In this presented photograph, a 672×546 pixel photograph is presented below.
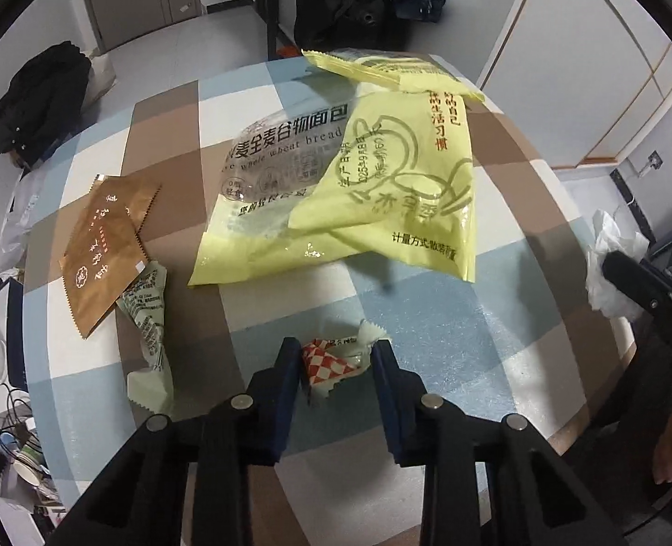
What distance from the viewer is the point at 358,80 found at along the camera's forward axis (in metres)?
0.157

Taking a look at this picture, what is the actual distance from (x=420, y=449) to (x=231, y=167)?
0.152 meters

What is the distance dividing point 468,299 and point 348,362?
8.1 cm

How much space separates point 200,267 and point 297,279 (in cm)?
4.8

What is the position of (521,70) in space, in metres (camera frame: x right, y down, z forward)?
(0.296, -0.325, 0.295)

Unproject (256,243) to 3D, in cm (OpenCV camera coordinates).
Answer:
(-3.4, -1.3, 11.9)

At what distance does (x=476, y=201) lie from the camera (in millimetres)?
173

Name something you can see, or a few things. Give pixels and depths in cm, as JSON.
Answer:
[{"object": "small red-and-white checked wrapper", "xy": [330, 361], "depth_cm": 10.7}, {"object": "pale green wrapper", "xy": [147, 315], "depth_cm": 10.7}, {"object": "brown sachet", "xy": [103, 250], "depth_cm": 12.1}, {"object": "checked tablecloth", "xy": [451, 333], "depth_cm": 13.8}, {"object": "large yellow bread bag", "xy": [344, 194], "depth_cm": 10.6}]

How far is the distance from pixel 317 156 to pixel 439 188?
58 mm

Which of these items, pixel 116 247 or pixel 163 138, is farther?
pixel 163 138

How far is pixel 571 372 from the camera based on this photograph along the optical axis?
0.437 ft

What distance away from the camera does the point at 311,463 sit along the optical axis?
0.108m

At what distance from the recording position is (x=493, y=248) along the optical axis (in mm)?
160

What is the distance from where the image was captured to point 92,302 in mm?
112

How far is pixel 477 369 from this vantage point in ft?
0.432

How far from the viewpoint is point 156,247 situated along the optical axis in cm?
13.7

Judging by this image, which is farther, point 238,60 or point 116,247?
point 238,60

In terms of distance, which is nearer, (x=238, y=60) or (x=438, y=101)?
(x=438, y=101)
